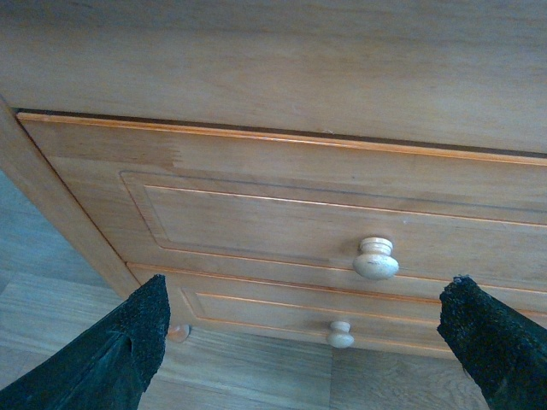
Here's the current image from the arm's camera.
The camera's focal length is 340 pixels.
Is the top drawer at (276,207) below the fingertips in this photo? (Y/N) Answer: N.
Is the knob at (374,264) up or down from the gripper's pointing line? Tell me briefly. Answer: Shift down.
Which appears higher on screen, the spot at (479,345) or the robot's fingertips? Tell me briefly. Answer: The robot's fingertips are higher in the image.
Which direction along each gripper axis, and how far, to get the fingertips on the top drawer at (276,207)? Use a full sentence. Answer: Shift 0.7 cm to the left, 2.1 cm down and 8.4 cm forward.
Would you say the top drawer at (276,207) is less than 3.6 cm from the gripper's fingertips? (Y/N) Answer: N
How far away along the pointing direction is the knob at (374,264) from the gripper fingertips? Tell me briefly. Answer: About 6.6 cm, forward only.
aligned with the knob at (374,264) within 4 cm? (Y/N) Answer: N
